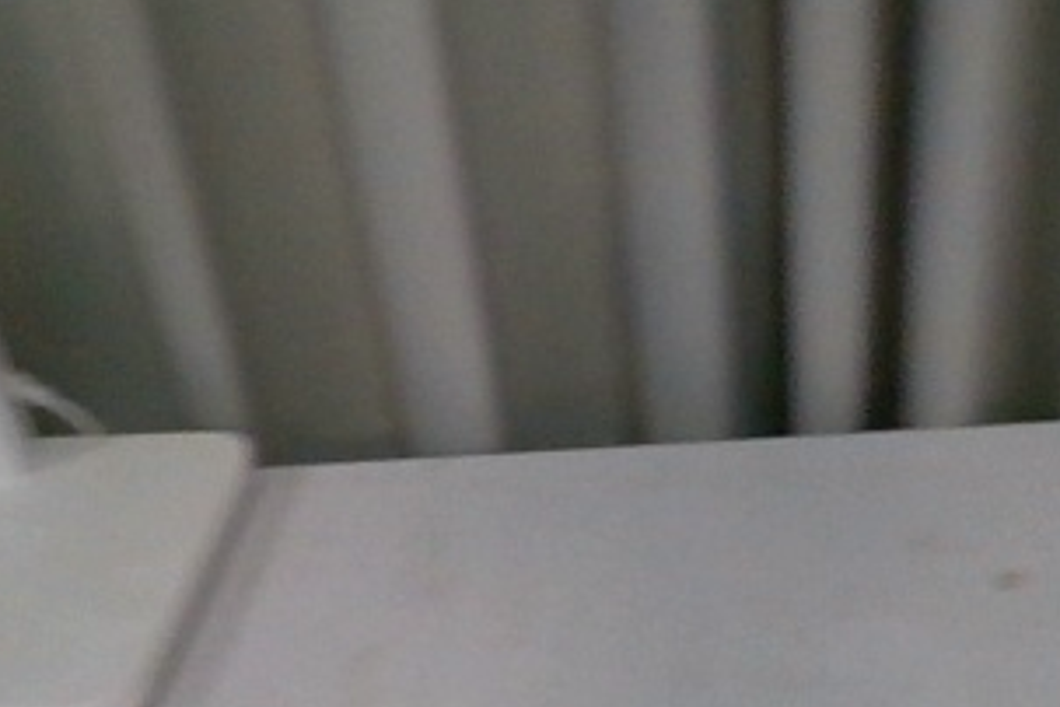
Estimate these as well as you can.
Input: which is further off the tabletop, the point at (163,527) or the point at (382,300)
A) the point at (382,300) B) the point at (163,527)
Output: A
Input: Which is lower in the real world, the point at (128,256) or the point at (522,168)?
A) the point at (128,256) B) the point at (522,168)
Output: A
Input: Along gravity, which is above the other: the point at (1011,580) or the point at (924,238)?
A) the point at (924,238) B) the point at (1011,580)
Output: A
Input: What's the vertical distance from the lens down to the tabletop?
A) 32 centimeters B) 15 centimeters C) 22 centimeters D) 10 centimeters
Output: A
